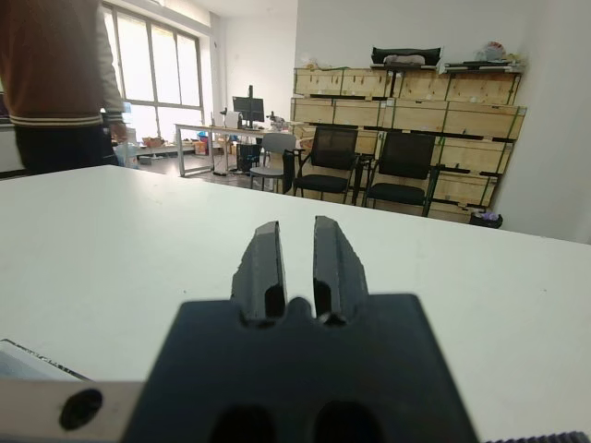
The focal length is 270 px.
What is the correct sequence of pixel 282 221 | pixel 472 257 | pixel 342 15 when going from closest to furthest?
pixel 472 257, pixel 282 221, pixel 342 15

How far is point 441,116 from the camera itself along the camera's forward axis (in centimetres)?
242.9

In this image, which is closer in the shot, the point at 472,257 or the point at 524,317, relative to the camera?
the point at 524,317

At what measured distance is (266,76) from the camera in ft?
14.984

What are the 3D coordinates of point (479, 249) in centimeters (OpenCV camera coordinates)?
(29.6, 2.2, 46.5)

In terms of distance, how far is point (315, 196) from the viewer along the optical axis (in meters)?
3.035

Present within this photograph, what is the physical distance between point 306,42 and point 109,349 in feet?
12.721

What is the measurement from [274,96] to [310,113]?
1.947 meters

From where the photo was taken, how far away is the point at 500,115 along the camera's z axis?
2248mm

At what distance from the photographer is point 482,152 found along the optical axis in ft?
7.718

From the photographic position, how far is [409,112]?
2.536 meters

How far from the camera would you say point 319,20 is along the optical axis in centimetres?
313.0

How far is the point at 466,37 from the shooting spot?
2.599 m

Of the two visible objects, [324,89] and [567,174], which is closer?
[567,174]

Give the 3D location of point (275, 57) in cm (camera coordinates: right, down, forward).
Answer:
(-47.6, -290.1, 442.5)

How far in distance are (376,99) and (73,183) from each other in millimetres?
2722

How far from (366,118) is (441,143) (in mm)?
761

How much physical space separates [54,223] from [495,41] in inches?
137.98

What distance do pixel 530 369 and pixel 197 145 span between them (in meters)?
5.428

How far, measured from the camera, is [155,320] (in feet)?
0.791

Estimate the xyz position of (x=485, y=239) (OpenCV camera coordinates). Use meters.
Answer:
(0.340, 0.005, 0.517)

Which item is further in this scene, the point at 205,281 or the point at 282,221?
the point at 282,221

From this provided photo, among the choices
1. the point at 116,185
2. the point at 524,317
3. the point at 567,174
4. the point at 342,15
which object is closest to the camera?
the point at 524,317
